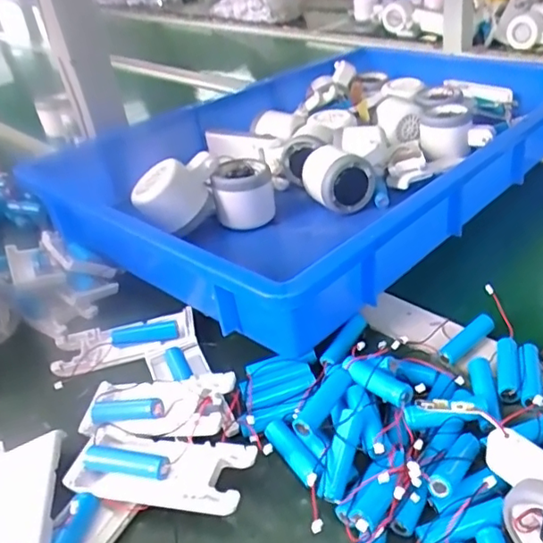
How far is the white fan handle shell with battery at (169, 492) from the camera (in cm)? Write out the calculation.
Edge pixels: (65, 474), (240, 493)
Physical span ~ 10.2 cm
Span in pixels = sqrt((240 - 65)**2 + (493 - 474)**2) = 176 px
Focal length ~ 580 px
Distance = focal length * physical span / span in pixels = 580 * 10.2 / 176 = 33.6 cm
